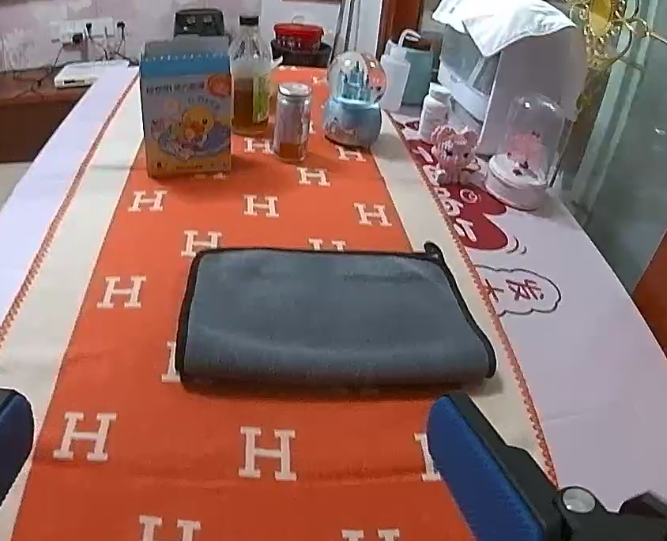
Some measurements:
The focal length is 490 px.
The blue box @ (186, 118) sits 0.61 m from the camera.
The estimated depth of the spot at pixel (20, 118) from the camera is 1.82 m.
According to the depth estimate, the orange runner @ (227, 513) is 0.33 m from the camera.
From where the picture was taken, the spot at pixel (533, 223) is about 0.72 m away.
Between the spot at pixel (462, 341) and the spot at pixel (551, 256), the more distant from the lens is the spot at pixel (551, 256).
